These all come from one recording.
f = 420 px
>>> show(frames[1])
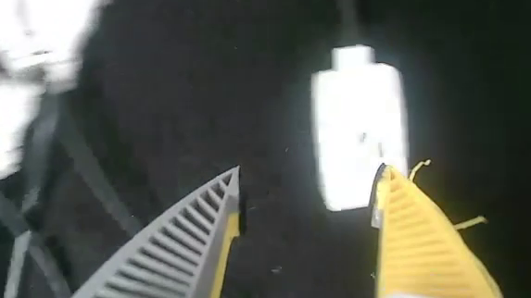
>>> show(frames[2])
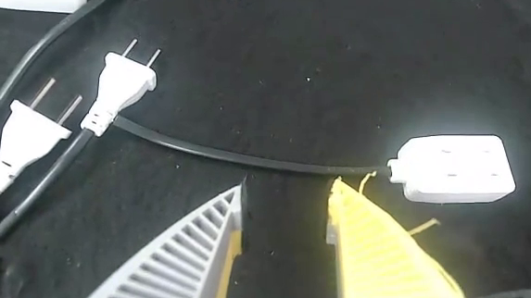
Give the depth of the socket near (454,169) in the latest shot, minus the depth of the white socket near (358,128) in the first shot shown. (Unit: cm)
3.4 cm
